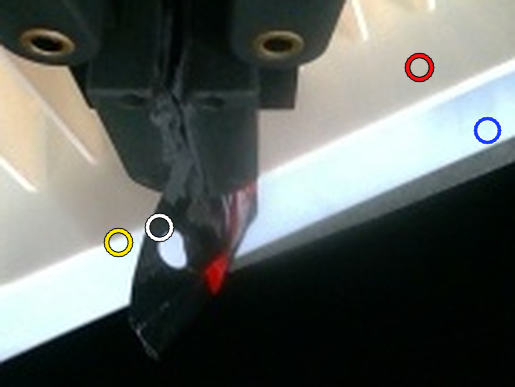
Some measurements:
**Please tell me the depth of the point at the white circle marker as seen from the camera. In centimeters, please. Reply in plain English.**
The point at the white circle marker appears at a camera distance of 12 cm.

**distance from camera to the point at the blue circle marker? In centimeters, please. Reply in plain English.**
The depth at the point at the blue circle marker is 37 cm.

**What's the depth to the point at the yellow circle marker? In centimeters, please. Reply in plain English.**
The camera is separated from the point at the yellow circle marker by 21 cm.

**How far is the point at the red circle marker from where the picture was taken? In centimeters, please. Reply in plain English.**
The camera sees the point at the red circle marker at a depth of 21 cm.

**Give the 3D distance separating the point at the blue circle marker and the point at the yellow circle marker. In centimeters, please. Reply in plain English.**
The 3D distance between the point at the blue circle marker and the point at the yellow circle marker comes to 25 cm.

